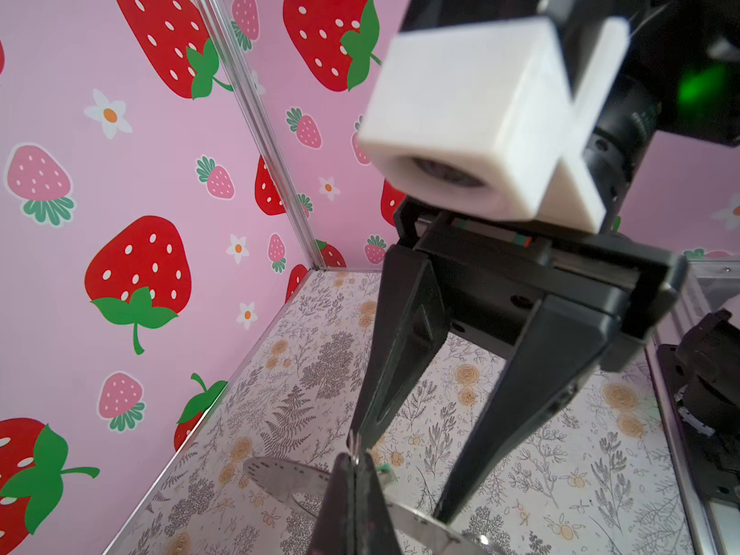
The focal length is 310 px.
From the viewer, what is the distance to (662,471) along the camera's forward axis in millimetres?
377

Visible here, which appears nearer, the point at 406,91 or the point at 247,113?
the point at 406,91

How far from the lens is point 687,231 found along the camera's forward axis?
0.575 m

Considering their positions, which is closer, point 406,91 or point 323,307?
point 406,91

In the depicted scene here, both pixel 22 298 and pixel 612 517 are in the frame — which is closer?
pixel 612 517

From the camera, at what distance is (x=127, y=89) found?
503 millimetres

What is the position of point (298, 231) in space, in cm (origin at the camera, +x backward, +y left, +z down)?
(-88.3, 20.8, -12.0)

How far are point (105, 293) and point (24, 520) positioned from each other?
1.001 feet

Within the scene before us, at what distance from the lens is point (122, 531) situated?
1.564 ft

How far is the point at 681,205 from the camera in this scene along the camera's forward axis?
55.6 centimetres

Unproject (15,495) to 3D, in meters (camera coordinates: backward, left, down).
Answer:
(-0.380, 0.479, 0.274)

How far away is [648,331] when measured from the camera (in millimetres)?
107

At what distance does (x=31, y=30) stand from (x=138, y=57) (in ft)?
0.441

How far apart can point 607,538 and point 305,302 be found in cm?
66.3

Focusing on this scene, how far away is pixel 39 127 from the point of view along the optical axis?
1.340 feet

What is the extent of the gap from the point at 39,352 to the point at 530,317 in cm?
60.2

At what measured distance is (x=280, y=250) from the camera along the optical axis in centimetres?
83.0
